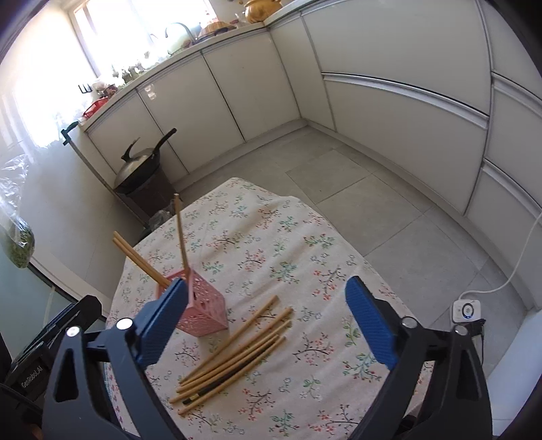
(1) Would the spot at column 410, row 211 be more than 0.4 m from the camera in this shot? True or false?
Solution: True.
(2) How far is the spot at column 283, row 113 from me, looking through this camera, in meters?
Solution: 1.202 m.
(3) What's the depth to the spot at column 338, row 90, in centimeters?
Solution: The camera is 72.2 cm from the spot at column 338, row 90.
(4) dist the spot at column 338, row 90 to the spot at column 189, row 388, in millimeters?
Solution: Around 1062 mm.
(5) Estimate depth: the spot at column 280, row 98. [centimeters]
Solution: Its depth is about 112.7 cm.
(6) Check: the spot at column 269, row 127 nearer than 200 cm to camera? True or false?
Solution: True.
